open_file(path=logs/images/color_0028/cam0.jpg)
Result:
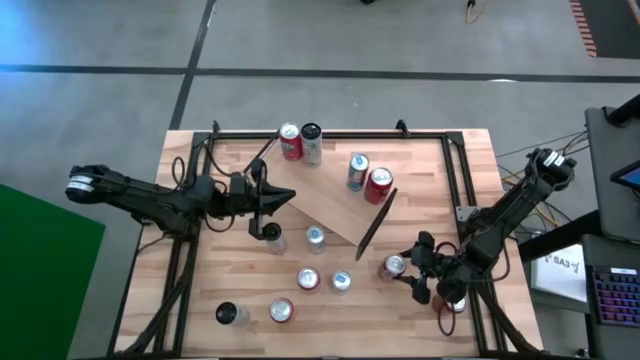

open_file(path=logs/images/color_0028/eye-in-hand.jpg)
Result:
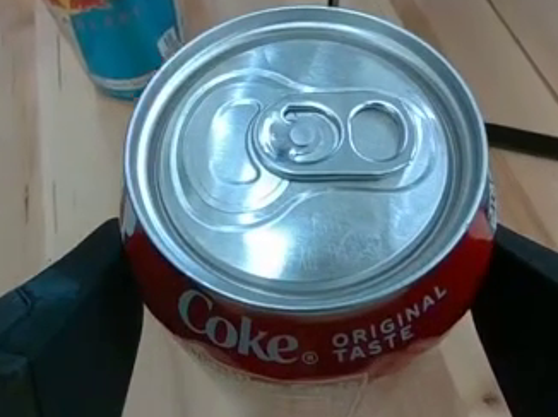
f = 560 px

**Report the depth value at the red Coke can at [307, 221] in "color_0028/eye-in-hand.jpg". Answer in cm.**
about 7.9 cm

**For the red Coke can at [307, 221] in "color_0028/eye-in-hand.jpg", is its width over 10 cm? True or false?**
false

